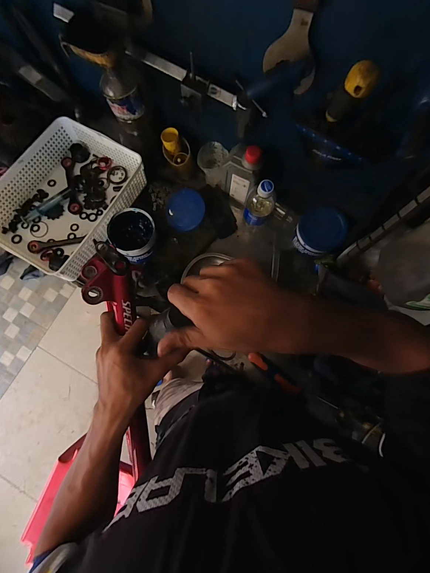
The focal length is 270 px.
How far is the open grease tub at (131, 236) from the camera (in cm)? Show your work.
Edges: (131, 207), (131, 264)
True span across the line of sight ≈ 12.9 cm
Span in the image = 264 − 207 = 57 px
Distance = focal length × true span / span in the image = 270 × 12.9 / 57 = 61.1 cm
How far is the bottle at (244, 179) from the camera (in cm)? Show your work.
Edges: (256, 145), (240, 205)
True span across the line of sight ≈ 13.8 cm
Span in the image = √((256 − 240)² + (205 − 145)²) = 62 px
Distance = focal length × true span / span in the image = 270 × 13.8 / 62 = 60.1 cm
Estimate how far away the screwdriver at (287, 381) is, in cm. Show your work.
Edges: (250, 353), (335, 409)
True span across the line of sight ≈ 22.5 cm
Span in the image = √((335 − 250)² + (409 − 353)²) = 102 px
Distance = focal length × true span / span in the image = 270 × 22.5 / 102 = 59.6 cm
